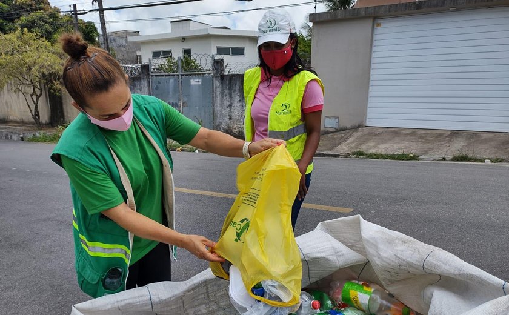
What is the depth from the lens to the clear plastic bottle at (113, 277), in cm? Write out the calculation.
Opposite edges: (113, 267), (113, 290)
Real size across the line of sight ~ 10.4 cm
Size in the image = 290 - 267 = 23 px
Focal length ~ 350 px
Distance = focal length * real size / size in the image = 350 * 10.4 / 23 = 158.3 cm
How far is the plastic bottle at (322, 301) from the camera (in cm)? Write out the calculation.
Opposite edges: (306, 290), (333, 307)
Real size across the line of sight ~ 18.0 cm
Size in the image = sqrt((333 - 306)**2 + (307 - 290)**2) = 32 px
Distance = focal length * real size / size in the image = 350 * 18.0 / 32 = 196.9 cm
